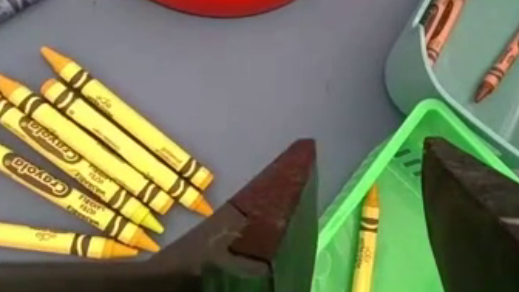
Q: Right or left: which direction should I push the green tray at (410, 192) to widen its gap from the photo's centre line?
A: right
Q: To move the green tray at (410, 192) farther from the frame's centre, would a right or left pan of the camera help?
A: left
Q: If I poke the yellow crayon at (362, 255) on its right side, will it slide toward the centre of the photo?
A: yes
